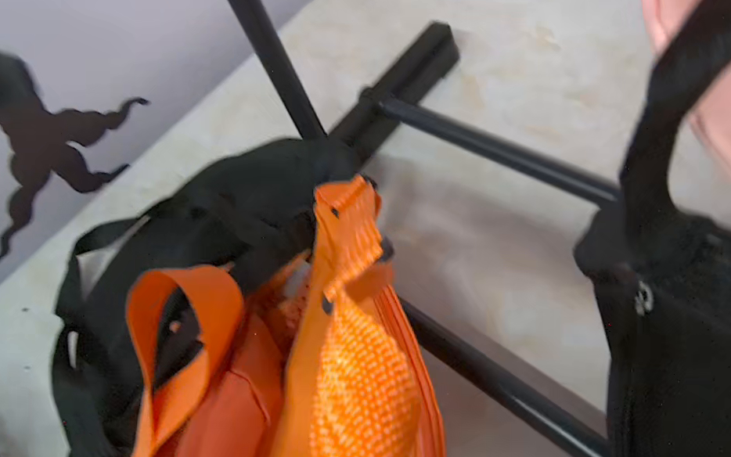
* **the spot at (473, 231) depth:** 17.3 in
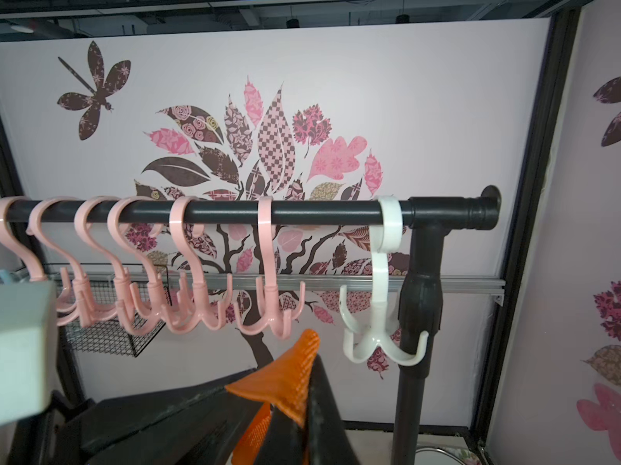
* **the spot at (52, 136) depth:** 23.5 in
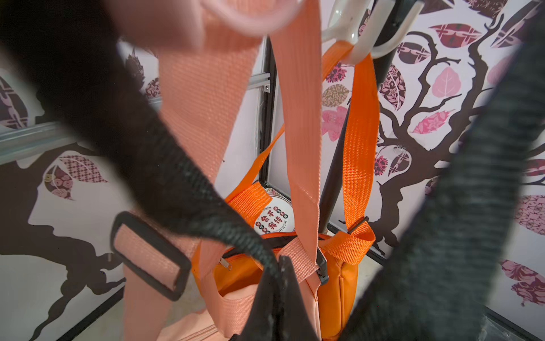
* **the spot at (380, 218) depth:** 26.2 in
